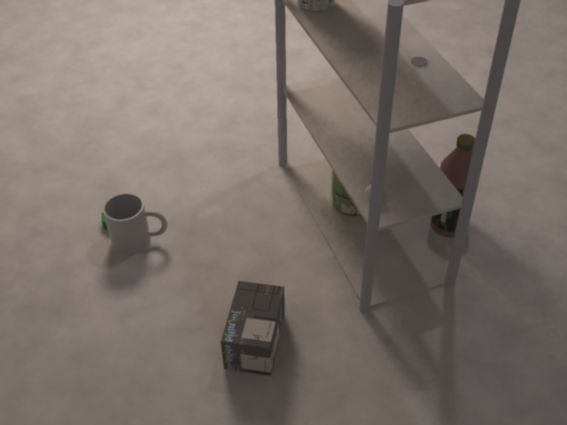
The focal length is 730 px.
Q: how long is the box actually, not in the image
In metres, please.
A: 0.135
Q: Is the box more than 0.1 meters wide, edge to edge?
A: No
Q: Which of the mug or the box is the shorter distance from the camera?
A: box
